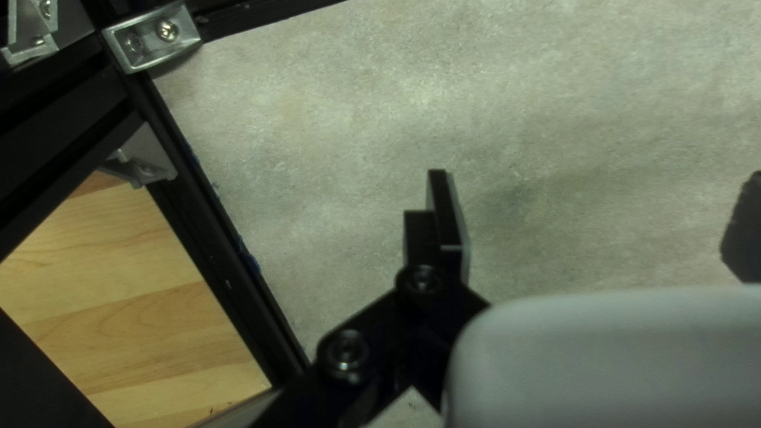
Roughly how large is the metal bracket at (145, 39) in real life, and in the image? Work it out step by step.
Actual size ≈ 3.4 cm
Edge pixels: (113, 53), (193, 20)
Size in the image = √((193 − 113)² + (53 − 20)²) = 87 px
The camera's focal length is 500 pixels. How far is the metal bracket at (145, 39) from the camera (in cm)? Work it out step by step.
Distance = focal length × actual size ÷ size in the image = 500 × 3.4 ÷ 87 = 19.5 cm
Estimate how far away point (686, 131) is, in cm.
24.8
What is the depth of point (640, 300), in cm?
8.0
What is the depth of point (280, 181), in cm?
25.7
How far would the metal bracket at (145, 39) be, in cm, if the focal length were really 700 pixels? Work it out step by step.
Distance = focal length × actual size ÷ size in the image = 700 × 3.4 ÷ 87 = 27.4 cm
